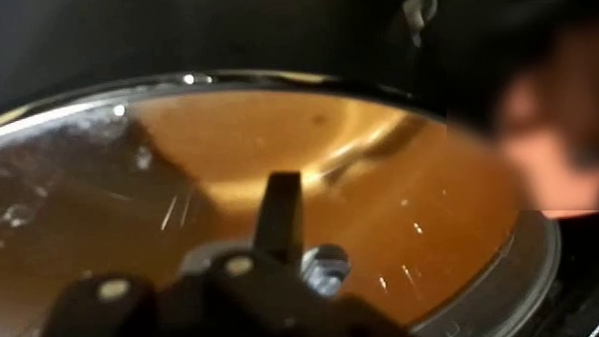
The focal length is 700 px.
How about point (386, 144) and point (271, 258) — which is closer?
point (271, 258)

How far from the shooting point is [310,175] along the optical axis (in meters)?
0.37

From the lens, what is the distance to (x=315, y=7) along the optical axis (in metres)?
0.17

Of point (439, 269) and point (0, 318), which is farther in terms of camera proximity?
point (439, 269)

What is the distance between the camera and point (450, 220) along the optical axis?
0.30 meters

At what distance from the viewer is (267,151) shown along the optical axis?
0.36 m

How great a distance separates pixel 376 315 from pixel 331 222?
26.2 cm

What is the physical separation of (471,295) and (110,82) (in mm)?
182

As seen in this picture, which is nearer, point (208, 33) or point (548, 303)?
point (208, 33)

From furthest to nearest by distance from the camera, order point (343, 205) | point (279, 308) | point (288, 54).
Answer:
point (343, 205), point (288, 54), point (279, 308)

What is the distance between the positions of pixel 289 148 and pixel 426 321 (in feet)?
0.37

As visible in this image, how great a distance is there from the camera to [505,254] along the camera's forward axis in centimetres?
26.1

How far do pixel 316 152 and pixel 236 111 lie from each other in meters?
0.05

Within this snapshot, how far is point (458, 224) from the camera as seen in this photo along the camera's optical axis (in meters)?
0.29

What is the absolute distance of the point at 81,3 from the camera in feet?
0.58

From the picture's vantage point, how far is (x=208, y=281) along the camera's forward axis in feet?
0.38

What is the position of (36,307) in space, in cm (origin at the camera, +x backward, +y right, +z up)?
(-27.1, -9.6, -5.0)

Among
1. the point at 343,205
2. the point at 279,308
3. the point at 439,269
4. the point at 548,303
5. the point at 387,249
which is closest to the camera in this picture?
the point at 279,308

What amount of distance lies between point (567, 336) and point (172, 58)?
169mm

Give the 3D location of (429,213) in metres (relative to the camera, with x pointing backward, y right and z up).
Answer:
(-0.314, 0.059, -0.020)

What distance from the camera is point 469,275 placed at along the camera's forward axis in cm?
28.5

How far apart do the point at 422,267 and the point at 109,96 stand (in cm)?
19.1

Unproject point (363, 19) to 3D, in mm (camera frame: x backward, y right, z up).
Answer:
(-178, 17, 39)
